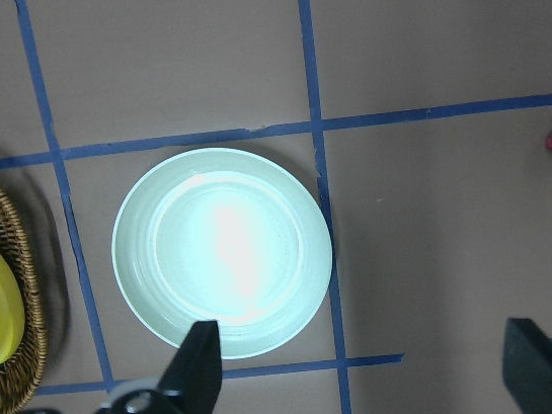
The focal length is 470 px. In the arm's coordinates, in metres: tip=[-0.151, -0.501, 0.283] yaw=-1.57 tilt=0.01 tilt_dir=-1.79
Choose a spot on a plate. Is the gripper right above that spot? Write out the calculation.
Plate: at (221, 239)
Where the gripper would land: (342, 195)
Gap right in the picture ~ -0.113 m
Gap up in the picture ~ -0.039 m
Picture right, in the arm's axes = (cos(yaw), sin(yaw)) = (cos(-1.57), sin(-1.57)) = (0.001, -1.000)
Picture up, in the arm's axes = (-sin(yaw), cos(yaw)) = (1.000, 0.001)
Move = gap right * picture right + gap up * picture up = -0.113 * (0.001, -1.000) + (-0.039) * (1.000, 0.001) = (-0.039, 0.113) m
Target = tip + move = (-0.151, -0.501) + (-0.039, 0.113) = (-0.190, -0.388) m
Length of the move = sqrt((-0.039)**2 + 0.113**2) = 0.120 m
Lined up (within 0.02 m)? 0.120 >= 0.02, so no
